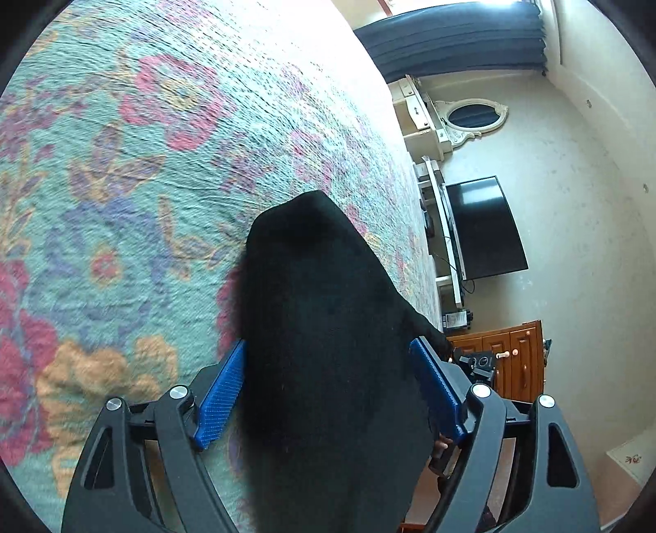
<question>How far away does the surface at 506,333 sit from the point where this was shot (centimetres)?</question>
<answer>I'd estimate 114.6 centimetres.</answer>
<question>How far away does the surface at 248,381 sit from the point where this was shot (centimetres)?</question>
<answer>I'd estimate 10.7 centimetres.</answer>
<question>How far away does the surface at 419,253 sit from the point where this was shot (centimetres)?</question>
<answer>I'd estimate 57.3 centimetres.</answer>
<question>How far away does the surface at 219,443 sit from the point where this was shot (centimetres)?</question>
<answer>I'd estimate 8.7 centimetres.</answer>
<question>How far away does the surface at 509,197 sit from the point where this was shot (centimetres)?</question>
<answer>I'd estimate 165.3 centimetres.</answer>
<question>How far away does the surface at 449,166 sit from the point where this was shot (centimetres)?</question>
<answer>I'd estimate 200.7 centimetres.</answer>
